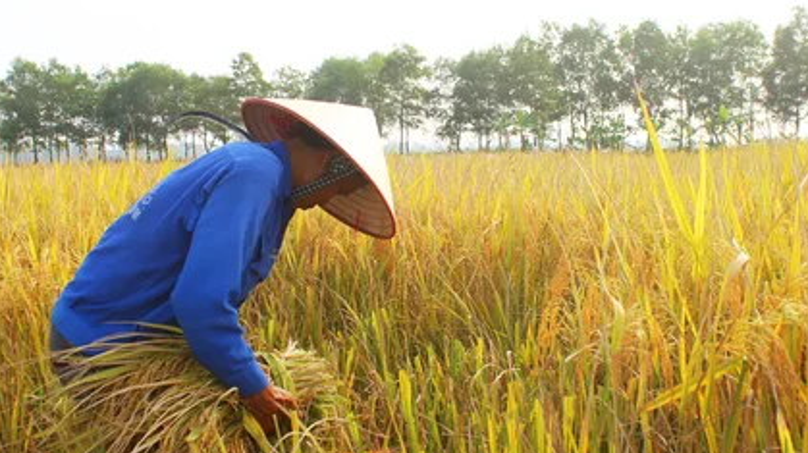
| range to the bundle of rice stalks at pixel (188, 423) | 1.72 meters. |
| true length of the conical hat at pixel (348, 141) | 0.44 meters. |
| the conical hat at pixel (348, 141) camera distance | 1.85 meters. |
